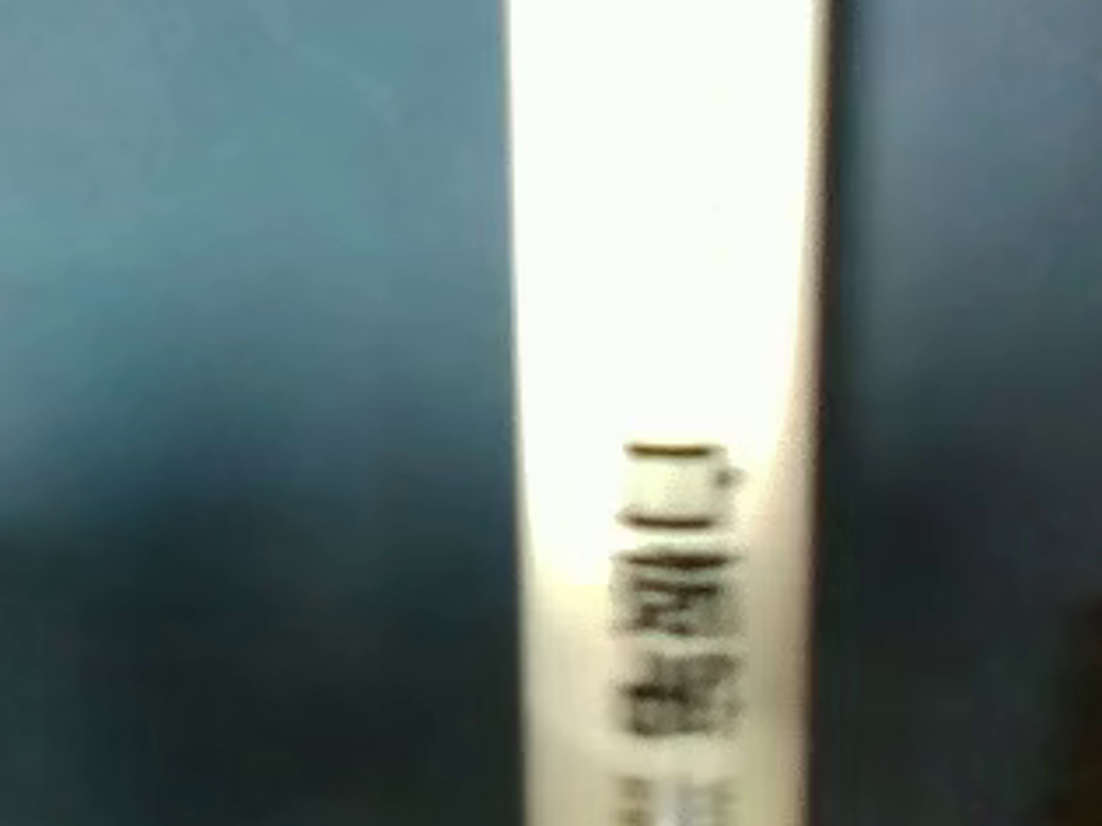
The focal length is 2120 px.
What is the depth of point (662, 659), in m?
0.12
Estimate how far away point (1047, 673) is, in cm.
13.3
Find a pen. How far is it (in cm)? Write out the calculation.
Pixel: (669, 285)
Edges: (512, 248), (820, 248)
Size in pixels = 820 - 512 = 308 px
Actual size: about 1.6 cm
Depth = focal length * actual size / size in pixels = 2120 * 1.6 / 308 = 11.0 cm
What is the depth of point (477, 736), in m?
0.14
